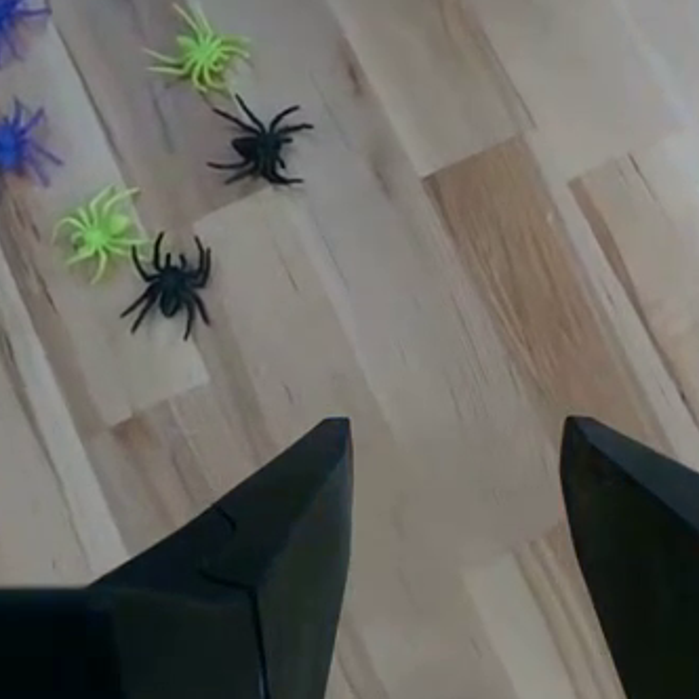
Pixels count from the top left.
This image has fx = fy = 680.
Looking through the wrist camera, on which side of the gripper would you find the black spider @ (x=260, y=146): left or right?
left
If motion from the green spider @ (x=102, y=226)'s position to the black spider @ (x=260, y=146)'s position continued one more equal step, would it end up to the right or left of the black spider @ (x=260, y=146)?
right
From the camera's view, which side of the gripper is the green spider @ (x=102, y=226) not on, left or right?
right
